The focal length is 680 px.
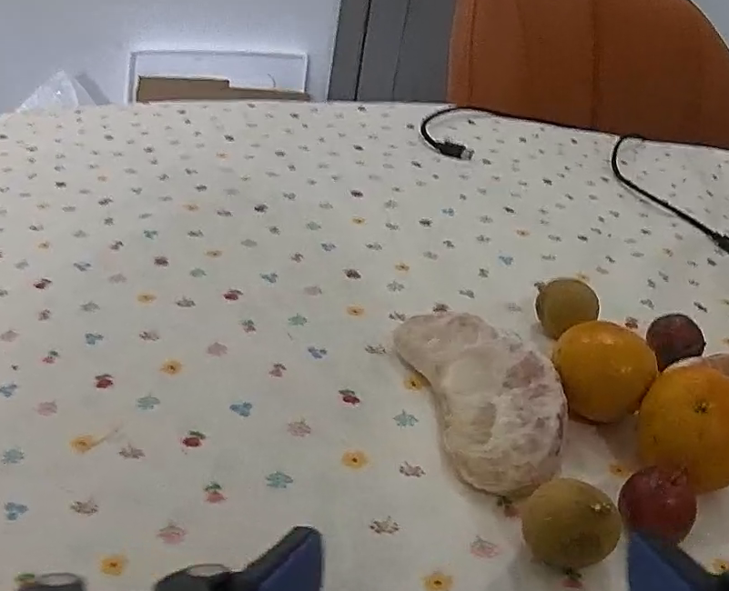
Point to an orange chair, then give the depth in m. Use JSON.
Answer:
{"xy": [596, 36], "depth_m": 0.709}

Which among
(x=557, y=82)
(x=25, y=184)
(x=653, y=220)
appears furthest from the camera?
(x=557, y=82)

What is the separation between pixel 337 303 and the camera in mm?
280

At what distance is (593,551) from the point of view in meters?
0.162

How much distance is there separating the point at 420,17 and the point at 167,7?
63.0 cm

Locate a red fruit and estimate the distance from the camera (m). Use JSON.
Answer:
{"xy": [658, 499], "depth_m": 0.173}

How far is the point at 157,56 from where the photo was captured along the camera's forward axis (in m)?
1.572

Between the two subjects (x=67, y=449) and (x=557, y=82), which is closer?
(x=67, y=449)

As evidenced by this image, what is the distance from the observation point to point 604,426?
8.86 inches

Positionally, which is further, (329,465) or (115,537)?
(329,465)

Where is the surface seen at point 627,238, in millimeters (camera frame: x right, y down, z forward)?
(152, -36, 374)

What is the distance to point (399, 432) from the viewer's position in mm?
216

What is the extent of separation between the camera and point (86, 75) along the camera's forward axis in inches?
62.62

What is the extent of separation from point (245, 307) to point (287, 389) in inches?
2.12

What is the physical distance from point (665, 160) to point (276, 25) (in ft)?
4.260

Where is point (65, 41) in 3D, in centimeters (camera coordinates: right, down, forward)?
(-78.4, -66.1, 153.6)

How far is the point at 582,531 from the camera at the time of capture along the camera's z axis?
0.530ft

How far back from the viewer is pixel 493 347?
0.759 ft

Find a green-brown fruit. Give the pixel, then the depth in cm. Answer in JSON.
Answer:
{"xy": [572, 524], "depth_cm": 16.2}

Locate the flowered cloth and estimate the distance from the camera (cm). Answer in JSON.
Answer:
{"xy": [121, 316], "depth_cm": 25.8}

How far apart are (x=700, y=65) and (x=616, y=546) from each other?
734mm
